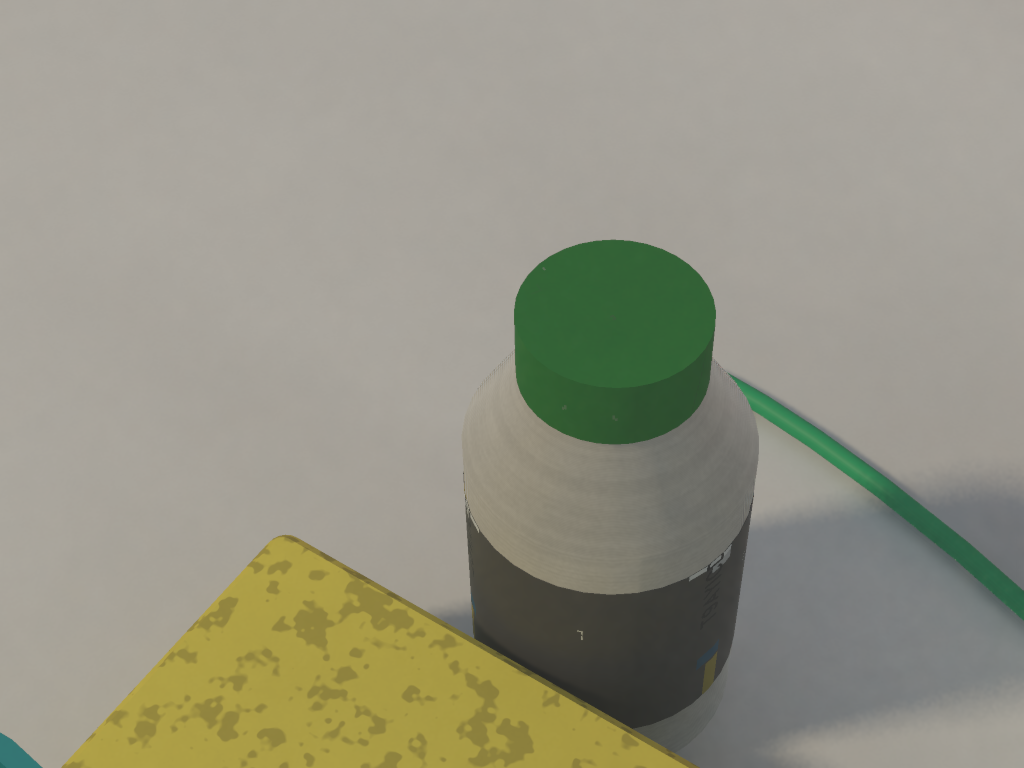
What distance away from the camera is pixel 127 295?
15.83 inches

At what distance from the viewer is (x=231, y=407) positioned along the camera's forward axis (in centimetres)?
38.0

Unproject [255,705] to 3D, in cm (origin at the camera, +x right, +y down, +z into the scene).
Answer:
(-4.2, 5.3, 29.2)

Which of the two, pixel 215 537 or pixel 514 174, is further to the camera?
pixel 514 174

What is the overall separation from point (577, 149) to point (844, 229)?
0.067 meters

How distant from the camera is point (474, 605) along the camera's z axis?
312mm

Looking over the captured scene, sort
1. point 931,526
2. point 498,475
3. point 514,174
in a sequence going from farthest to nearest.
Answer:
point 514,174 → point 931,526 → point 498,475

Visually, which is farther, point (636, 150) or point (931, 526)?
point (636, 150)

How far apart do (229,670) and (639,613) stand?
0.069 m

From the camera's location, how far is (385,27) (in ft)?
1.519

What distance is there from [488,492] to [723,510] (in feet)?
0.120

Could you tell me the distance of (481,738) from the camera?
287mm

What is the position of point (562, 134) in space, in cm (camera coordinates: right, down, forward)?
(1.2, -6.1, 43.5)

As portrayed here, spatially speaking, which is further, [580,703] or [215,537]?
[215,537]

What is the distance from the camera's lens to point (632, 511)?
0.269 meters

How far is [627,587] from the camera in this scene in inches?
10.93

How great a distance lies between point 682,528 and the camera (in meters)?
0.272

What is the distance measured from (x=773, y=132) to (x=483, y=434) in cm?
18.2

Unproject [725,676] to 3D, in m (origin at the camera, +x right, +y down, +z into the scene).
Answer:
(0.039, 0.054, 0.326)

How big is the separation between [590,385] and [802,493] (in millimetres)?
120

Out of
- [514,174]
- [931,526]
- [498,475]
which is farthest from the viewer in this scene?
[514,174]

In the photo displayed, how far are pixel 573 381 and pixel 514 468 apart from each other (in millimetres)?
24

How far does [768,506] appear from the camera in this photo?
0.361 metres
